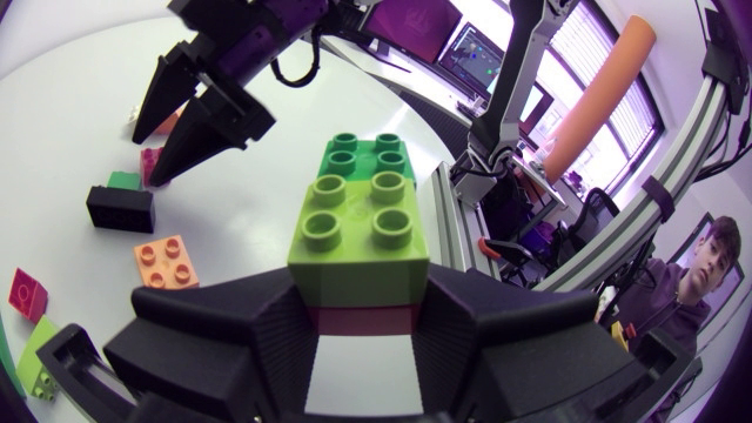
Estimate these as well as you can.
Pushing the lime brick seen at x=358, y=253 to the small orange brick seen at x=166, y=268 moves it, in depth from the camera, farther
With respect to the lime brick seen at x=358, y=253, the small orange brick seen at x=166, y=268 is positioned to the left in the frame.
